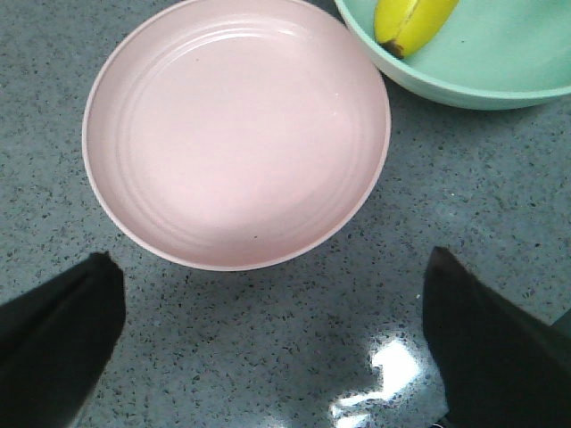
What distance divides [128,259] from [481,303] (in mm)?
247

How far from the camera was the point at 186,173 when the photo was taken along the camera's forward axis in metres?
0.295

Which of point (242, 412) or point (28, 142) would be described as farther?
point (28, 142)

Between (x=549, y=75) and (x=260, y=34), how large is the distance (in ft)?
0.637

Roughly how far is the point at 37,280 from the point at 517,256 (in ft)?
0.994

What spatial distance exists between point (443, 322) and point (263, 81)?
250 millimetres

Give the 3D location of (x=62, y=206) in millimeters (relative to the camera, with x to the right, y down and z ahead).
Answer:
(-152, 8, 298)

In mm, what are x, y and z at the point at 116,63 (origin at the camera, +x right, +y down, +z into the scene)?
(-116, -89, 301)

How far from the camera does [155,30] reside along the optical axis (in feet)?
1.019

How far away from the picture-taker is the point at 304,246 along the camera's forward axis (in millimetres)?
257

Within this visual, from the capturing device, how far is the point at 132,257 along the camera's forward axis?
0.284 m

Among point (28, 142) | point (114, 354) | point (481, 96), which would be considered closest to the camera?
point (481, 96)

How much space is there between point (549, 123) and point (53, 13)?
37.8 cm

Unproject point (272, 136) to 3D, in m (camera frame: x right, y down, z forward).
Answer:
(-0.009, -0.039, 0.300)

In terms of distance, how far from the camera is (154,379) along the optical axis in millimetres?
261

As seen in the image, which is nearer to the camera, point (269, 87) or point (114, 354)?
point (114, 354)

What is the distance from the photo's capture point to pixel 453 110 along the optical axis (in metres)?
0.304

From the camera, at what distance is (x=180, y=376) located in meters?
0.260

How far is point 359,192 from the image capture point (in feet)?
0.872

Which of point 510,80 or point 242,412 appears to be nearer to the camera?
point 242,412

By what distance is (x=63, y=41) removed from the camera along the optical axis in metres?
0.341

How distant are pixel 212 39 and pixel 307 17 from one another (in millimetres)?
71

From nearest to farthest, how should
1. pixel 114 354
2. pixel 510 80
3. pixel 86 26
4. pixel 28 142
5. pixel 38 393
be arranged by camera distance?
pixel 38 393 < pixel 114 354 < pixel 510 80 < pixel 28 142 < pixel 86 26
